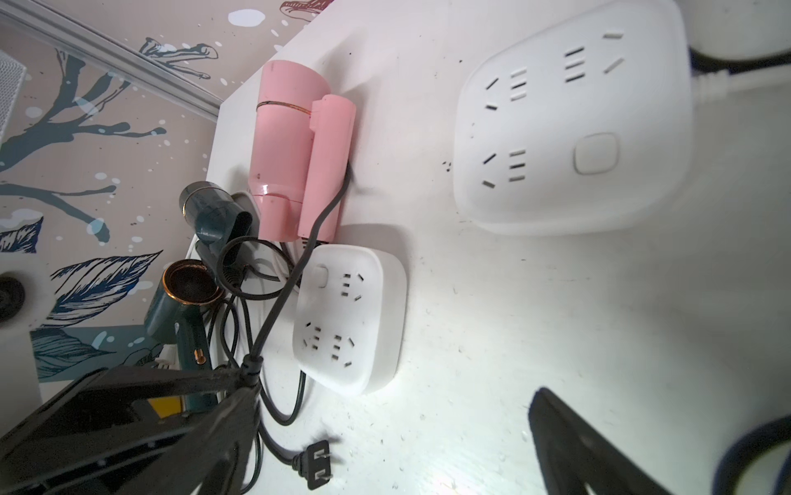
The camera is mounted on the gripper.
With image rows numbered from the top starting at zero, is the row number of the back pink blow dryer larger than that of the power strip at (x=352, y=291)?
No.
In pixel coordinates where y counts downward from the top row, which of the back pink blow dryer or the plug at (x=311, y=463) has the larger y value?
The plug.
